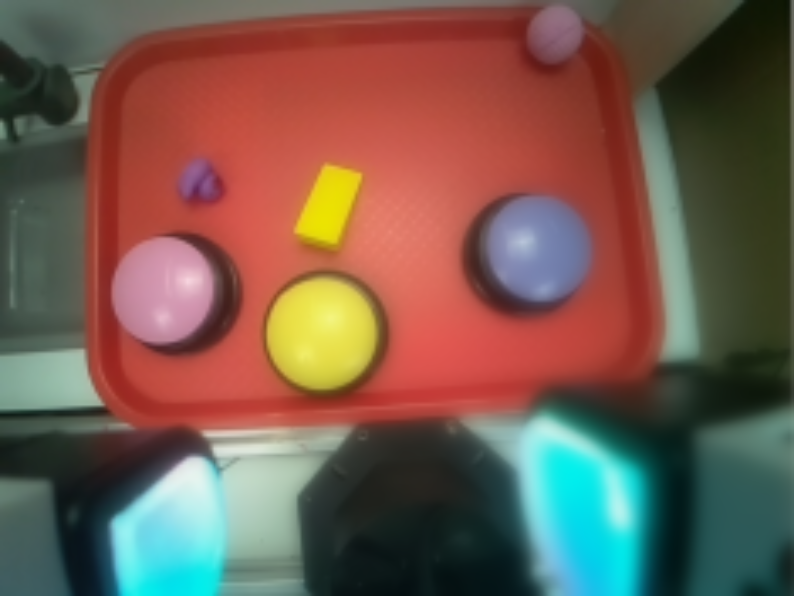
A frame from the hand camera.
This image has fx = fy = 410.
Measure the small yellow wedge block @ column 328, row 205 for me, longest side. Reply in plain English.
The maximum extent of the small yellow wedge block @ column 328, row 205 is roughly 6.1 centimetres.
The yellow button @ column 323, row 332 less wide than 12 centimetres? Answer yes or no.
Yes
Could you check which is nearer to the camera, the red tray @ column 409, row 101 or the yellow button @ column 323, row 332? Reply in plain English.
Of the red tray @ column 409, row 101 and the yellow button @ column 323, row 332, the camera is closer to the yellow button.
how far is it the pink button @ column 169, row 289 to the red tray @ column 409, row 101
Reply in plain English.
Taking depth into account, the pink button @ column 169, row 289 and the red tray @ column 409, row 101 are 22.8 centimetres apart.
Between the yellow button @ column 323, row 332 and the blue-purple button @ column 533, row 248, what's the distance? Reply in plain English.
The actual distance between the yellow button @ column 323, row 332 and the blue-purple button @ column 533, row 248 is close to 14.6 centimetres.
